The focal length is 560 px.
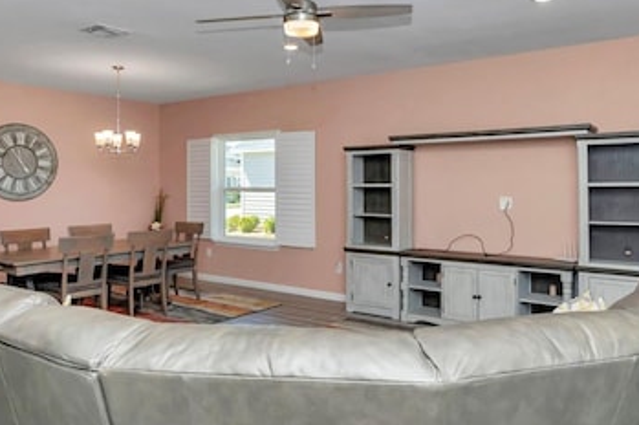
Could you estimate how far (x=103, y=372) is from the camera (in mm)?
1695

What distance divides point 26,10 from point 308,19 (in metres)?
2.27

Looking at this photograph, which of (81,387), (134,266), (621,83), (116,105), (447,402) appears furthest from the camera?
(116,105)

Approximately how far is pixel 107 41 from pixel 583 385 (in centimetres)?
441

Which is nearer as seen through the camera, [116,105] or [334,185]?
[334,185]

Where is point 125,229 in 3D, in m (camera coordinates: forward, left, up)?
(8.09, 2.76, -0.23)

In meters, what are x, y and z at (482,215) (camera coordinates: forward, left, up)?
(5.49, -1.59, -0.01)

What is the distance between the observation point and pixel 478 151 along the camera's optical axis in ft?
18.0

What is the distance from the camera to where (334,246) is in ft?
21.8

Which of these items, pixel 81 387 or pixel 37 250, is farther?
pixel 37 250

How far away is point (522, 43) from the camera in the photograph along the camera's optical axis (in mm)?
4755

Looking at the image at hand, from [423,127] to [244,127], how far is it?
266 centimetres

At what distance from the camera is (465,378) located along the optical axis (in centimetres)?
150

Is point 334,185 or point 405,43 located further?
point 334,185

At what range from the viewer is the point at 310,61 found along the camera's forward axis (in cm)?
550

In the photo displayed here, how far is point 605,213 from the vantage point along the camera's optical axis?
479 cm

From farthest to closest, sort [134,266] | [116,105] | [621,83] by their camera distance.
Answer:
[116,105] → [134,266] → [621,83]

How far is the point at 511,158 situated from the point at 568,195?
0.61 metres

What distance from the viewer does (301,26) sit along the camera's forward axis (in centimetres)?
285

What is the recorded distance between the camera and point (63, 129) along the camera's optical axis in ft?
23.7

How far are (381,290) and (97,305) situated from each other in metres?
3.14

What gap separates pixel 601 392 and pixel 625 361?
11 centimetres

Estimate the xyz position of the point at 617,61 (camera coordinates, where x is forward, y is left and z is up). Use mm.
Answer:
(4654, -2528, 1286)
